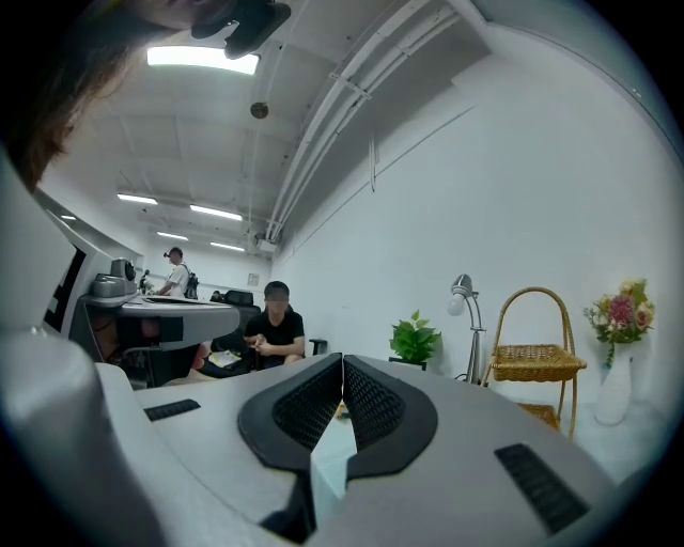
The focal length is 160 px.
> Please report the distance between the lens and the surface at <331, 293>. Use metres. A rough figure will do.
1.5 m.
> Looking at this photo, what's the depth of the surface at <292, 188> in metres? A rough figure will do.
2.2 m.
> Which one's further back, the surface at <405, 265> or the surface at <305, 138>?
The surface at <305, 138>.
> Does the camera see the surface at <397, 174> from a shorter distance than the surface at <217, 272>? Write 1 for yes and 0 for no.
1
